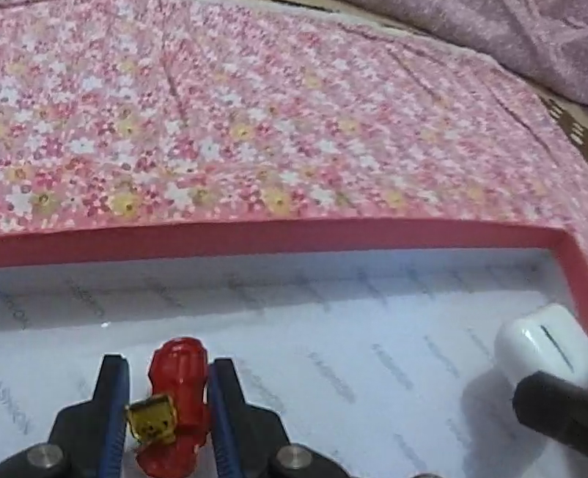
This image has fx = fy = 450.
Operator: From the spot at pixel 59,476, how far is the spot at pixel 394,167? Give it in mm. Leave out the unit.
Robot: 226
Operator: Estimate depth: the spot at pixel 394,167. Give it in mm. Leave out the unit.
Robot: 250
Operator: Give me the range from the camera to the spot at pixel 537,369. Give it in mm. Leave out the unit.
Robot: 138
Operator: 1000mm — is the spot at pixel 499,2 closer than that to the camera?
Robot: Yes
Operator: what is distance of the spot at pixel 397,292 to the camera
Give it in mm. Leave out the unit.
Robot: 184
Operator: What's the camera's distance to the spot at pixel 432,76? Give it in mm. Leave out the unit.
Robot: 399
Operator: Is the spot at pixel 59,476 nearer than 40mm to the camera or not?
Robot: No
